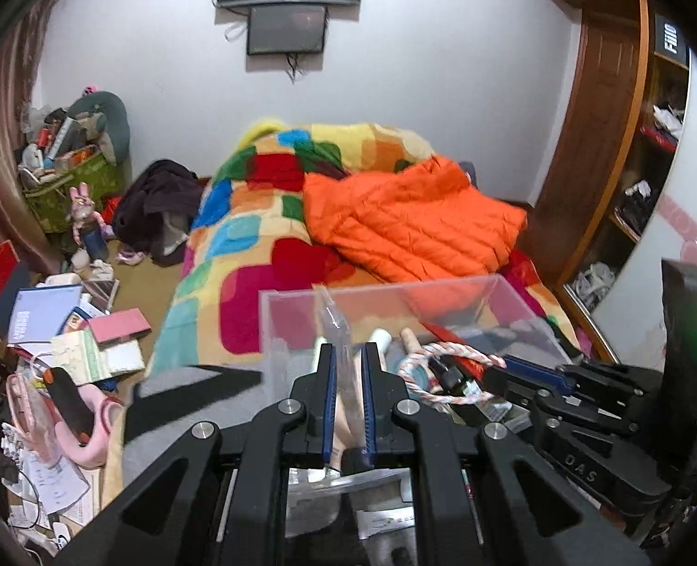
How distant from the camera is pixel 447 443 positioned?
62 mm

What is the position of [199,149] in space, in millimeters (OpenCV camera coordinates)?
(-872, -778, 1353)

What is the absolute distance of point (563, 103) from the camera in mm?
1395

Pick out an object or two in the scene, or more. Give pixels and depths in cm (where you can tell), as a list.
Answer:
- clear plastic box (397, 292)
- clear pen (335, 324)
- wardrobe (627, 168)
- colourful blanket (258, 241): 54.2 cm

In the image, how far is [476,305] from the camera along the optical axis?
1.000 ft

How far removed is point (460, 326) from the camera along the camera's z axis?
0.322 metres

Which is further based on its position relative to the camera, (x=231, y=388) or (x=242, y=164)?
(x=242, y=164)

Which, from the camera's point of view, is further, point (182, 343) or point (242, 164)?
point (242, 164)

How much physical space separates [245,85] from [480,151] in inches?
63.48

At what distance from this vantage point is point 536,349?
0.234 m

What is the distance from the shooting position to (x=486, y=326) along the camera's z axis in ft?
1.029

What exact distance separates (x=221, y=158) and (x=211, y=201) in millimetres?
1026

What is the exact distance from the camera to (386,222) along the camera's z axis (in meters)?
0.537

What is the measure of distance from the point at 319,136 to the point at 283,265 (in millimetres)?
504

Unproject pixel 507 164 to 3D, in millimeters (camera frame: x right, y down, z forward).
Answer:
(1248, -929, 1835)

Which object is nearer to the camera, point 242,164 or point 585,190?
point 242,164

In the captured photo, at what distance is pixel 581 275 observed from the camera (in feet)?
3.871

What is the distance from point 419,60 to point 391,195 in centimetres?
133.1
